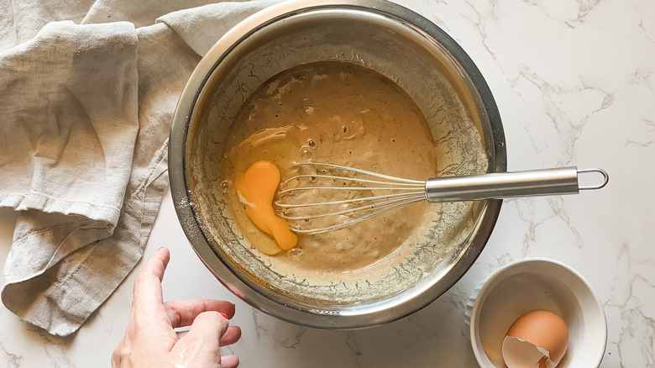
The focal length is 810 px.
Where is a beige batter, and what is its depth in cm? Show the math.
Position in the image: (334, 138)
Edge pixels: (282, 72), (400, 260)
Size in the image = √((400 − 282)² + (260 − 72)²) = 222 px
Real size ≈ 17.4 cm
Depth = focal length × real size / size in the image = 810 × 17.4 / 222 = 63.5 cm
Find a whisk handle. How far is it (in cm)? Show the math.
Position in the image: (509, 185)
Edge pixels: (425, 190), (608, 178)
Size in the image = √((608 − 425)² + (190 − 178)²) = 183 px
Real size ≈ 11.8 cm
Depth = focal length × real size / size in the image = 810 × 11.8 / 183 = 52.2 cm
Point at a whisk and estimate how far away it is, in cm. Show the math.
Position in the image: (400, 192)
Edge pixels: (275, 202), (607, 177)
Size in the image = √((607 − 275)² + (202 − 177)²) = 333 px
Real size ≈ 25.7 cm
Depth = focal length × real size / size in the image = 810 × 25.7 / 333 = 62.5 cm
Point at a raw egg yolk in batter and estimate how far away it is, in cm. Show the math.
Position in the image: (262, 202)
Edge pixels: (250, 165), (285, 249)
Size in the image = √((285 − 250)² + (249 − 165)²) = 91 px
Real size ≈ 7.0 cm
Depth = focal length × real size / size in the image = 810 × 7.0 / 91 = 62.3 cm
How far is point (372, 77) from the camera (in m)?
0.64
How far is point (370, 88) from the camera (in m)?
0.64
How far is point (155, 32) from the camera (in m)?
0.63
